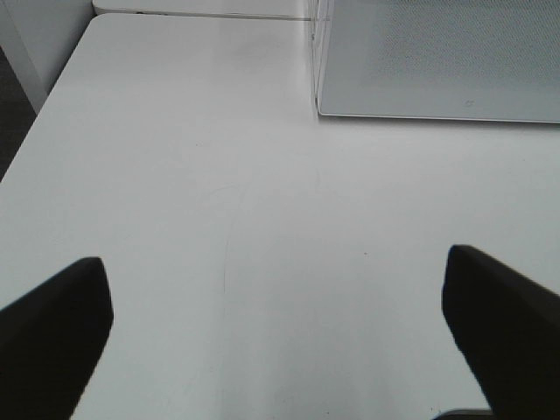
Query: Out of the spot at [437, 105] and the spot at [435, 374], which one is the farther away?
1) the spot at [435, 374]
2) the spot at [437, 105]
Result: 2)
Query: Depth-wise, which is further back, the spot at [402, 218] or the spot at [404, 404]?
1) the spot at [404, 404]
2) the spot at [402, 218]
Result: 2)
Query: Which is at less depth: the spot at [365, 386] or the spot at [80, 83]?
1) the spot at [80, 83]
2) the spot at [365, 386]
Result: 2)
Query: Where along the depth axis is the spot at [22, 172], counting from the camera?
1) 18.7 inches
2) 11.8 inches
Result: 1)
